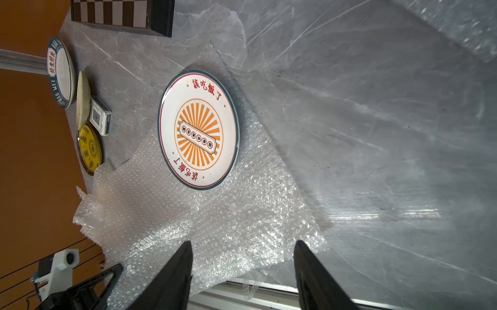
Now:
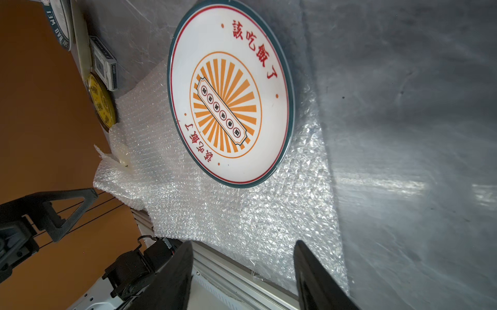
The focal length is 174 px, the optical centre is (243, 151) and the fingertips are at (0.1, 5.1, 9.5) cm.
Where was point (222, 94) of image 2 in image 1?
[197, 125]
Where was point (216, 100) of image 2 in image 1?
[192, 130]
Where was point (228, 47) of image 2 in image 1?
[196, 95]
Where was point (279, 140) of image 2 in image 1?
[234, 139]
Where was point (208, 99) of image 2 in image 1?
[187, 132]
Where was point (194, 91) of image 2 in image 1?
[177, 133]
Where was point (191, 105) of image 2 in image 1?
[176, 144]
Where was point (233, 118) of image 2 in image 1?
[205, 136]
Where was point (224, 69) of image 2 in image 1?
[196, 109]
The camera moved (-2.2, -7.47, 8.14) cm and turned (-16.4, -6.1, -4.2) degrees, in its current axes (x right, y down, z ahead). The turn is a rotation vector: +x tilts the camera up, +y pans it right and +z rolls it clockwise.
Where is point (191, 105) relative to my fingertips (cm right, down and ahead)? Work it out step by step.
In image 1: (176, 144)
Lens distortion: small, but non-square pixels can throw off triangulation
Depth by eye: about 23.8 cm
Right of the camera: about -7.2 cm
Down from the camera: about -6.0 cm
Offset = (right, down, depth) - fingertips = (-7.2, -6.0, 23.8) - (0.1, 5.1, 9.5) = (-7.3, -11.1, 14.3) cm
Is that point where the fingertips would close? no
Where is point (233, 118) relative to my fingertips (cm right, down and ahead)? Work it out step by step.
In image 1: (205, 136)
Lens distortion: small
Corrected for the turn = (205, 136) rotated by (16.4, 6.1, 4.2) degrees = (225, 82)
Disparity in y = 82 - 118 = -36 px
Pixels from centre = 82 - 151 = -69 px
Depth = (focal length * move down - pixels from centre * move ahead) / disparity = (174 * (-7.47) - (-69) * 8.14) / (-36) = (-1299.78 - (-561.66)) / (-36) = -738.12 / (-36) = 20.5 cm
Right of the camera: about -1.2 cm
Down from the camera: about -3.7 cm
Offset = (right, down, depth) - fingertips = (-1.2, -3.7, 20.5) - (0.1, 5.1, 9.5) = (-1.3, -8.8, 11.0) cm
Is that point where the fingertips would close? no
